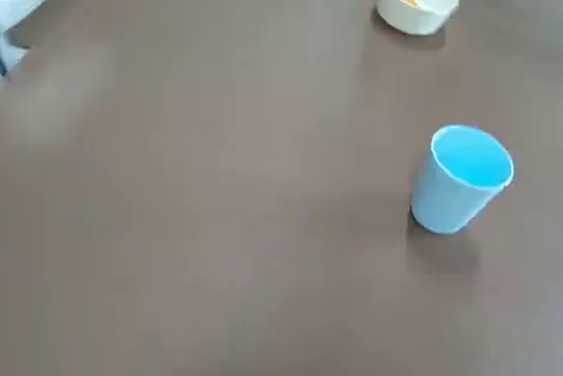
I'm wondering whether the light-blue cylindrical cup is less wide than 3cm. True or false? False.
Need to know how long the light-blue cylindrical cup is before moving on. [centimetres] The actual length of the light-blue cylindrical cup is close to 10.2cm.
